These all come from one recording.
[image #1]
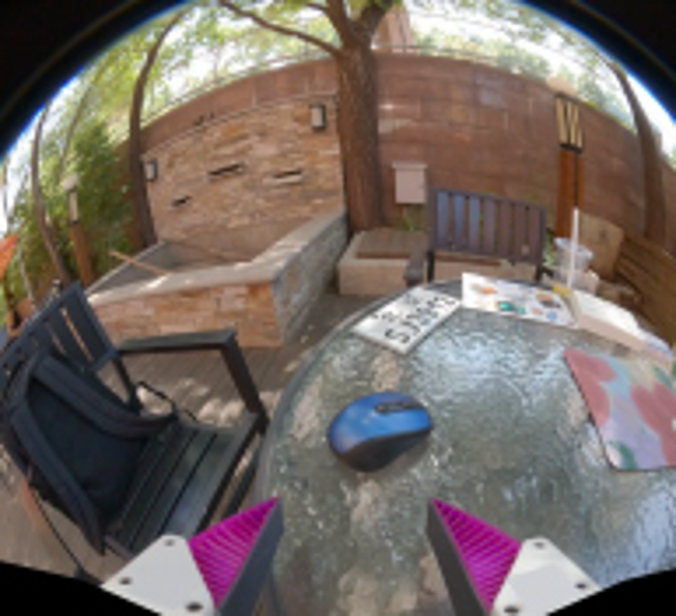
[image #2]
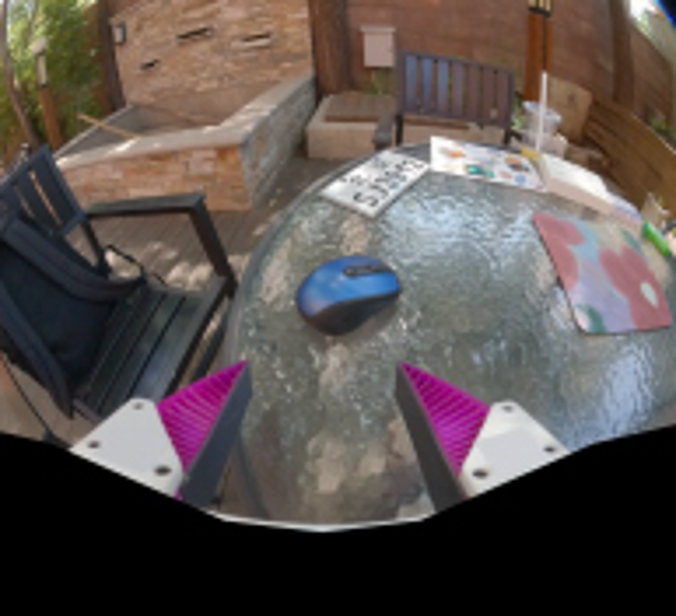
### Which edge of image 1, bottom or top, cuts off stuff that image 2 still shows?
bottom

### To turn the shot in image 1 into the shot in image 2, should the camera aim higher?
no

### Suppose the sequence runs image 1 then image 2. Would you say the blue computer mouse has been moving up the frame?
yes

